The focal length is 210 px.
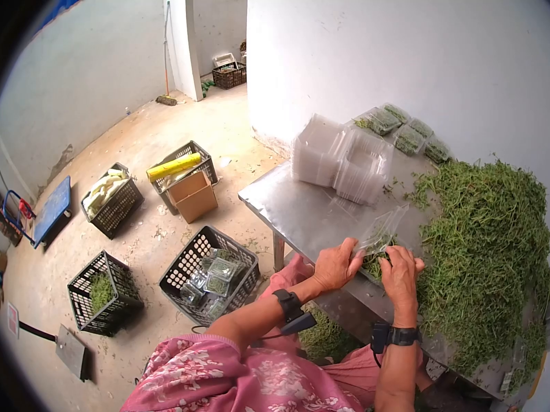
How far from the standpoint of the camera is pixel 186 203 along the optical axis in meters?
1.28

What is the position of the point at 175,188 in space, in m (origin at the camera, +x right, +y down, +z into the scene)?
(-0.676, -0.121, 1.313)

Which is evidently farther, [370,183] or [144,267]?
[144,267]

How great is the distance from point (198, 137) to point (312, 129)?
1790mm

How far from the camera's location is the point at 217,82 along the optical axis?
2.52 metres

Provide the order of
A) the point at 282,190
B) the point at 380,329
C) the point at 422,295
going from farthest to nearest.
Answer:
1. the point at 282,190
2. the point at 422,295
3. the point at 380,329

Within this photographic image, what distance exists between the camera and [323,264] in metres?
0.41

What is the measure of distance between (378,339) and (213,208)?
1.35 metres

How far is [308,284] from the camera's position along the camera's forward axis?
0.40 m

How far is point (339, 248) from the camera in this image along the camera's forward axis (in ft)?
1.30

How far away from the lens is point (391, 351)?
0.28 meters

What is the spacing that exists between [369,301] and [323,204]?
273 millimetres

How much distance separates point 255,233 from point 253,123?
0.99 metres

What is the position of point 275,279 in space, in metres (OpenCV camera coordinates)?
(-0.002, 0.225, 0.620)

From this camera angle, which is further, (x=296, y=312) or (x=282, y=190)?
(x=282, y=190)

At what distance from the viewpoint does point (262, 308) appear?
350 millimetres

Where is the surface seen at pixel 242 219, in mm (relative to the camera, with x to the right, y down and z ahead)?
(-223, 92, 1436)

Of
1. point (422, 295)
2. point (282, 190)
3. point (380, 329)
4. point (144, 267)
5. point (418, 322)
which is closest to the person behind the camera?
point (380, 329)

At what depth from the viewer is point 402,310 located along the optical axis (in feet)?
0.99

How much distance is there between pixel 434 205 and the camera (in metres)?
0.55

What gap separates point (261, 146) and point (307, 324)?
172.6cm

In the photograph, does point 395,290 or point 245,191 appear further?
point 245,191

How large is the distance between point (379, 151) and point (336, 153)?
5.30 inches
